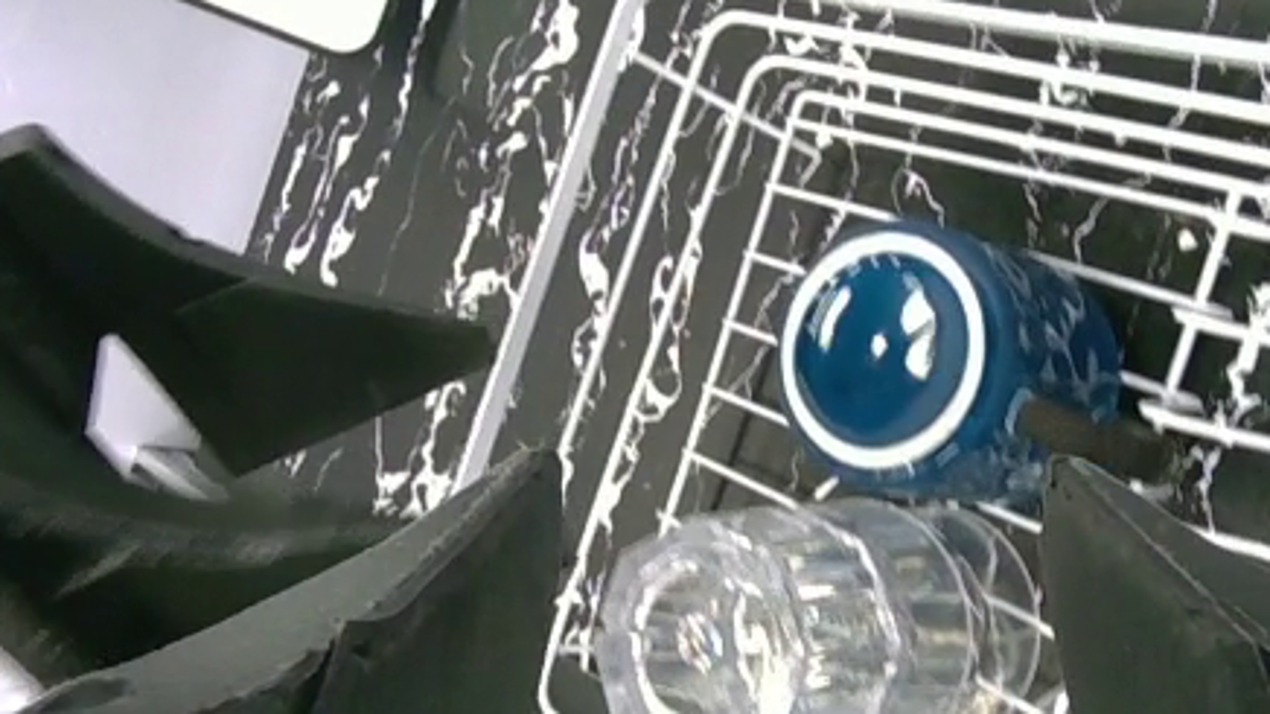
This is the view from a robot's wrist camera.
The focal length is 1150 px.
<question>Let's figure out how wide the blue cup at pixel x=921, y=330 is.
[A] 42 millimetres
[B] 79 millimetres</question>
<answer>[B]</answer>
